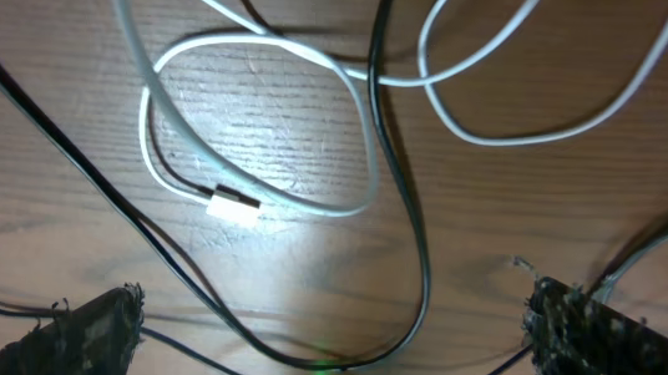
what depth is the plug at (232, 208) at
A rough figure will do. Answer: Its depth is about 0.22 meters.
what depth is the point at (434, 70) at
A rough figure will do. Answer: Its depth is about 0.18 meters.
what depth is the point at (150, 310) at
A rough figure will do. Answer: Its depth is about 0.27 meters.
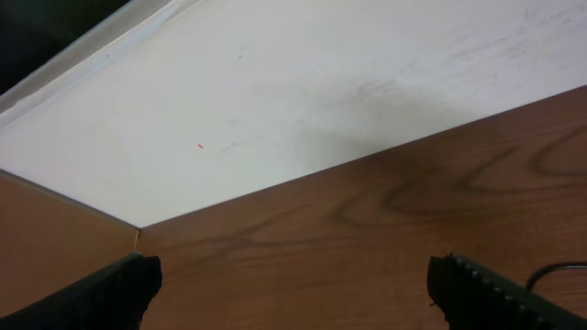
what depth is the point at (559, 136) at
A rough figure will do. Answer: Its depth is about 0.41 meters.
what depth is the white wall at (274, 110) at
A rough figure will do. Answer: Its depth is about 0.45 meters.
what depth is the point at (517, 34) at
A rough figure will do. Answer: Its depth is about 0.36 meters.
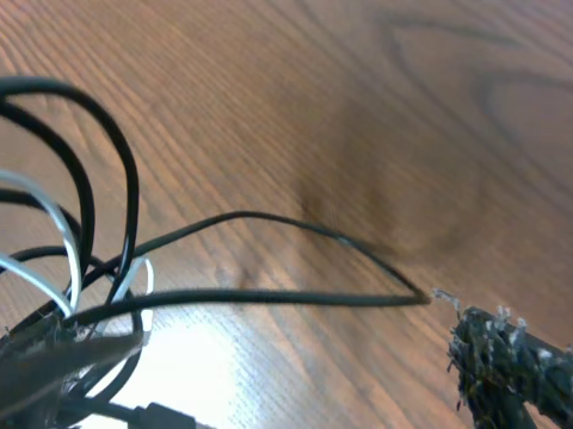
what depth is the point at (416, 74) at
A rough figure will do. Answer: Its depth is about 0.31 meters.
what depth is the point at (257, 339) at
A rough figure will do. Answer: Its depth is about 0.28 meters.
what depth is the point at (294, 224) at
A rough figure will do. Answer: Its depth is about 0.30 meters.
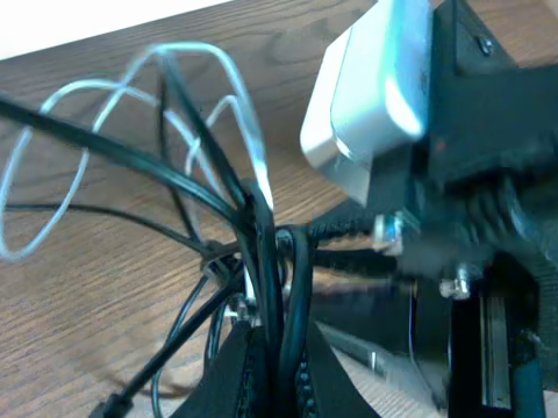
what depth is the point at (371, 396) at
A rough figure will do. Answer: Its depth is about 0.35 meters.
what depth is the point at (104, 382) at
A rough figure will do. Answer: Its depth is about 0.30 meters.
what depth is the point at (213, 59) at
A rough figure will do. Answer: Its depth is about 0.43 meters.
